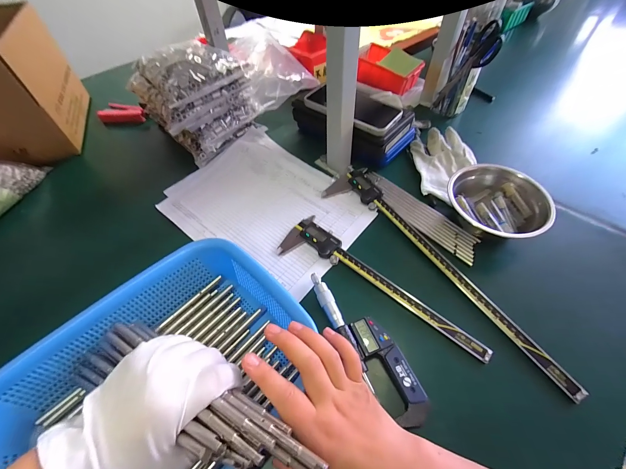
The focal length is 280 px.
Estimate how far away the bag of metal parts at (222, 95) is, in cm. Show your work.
Edge pixels: (156, 123), (274, 38)
Physical size across the view ≈ 29.7 cm
Size in the image = √((274 − 156)² + (123 − 38)²) = 145 px
Depth = focal length × physical size ÷ size in the image = 280 × 29.7 ÷ 145 = 57.4 cm
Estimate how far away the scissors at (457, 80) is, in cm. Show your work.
Edge pixels: (502, 22), (439, 113)
Physical size across the view ≈ 20.3 cm
Size in the image = √((502 − 439)² + (113 − 22)²) = 111 px
Depth = focal length × physical size ÷ size in the image = 280 × 20.3 ÷ 111 = 51.2 cm
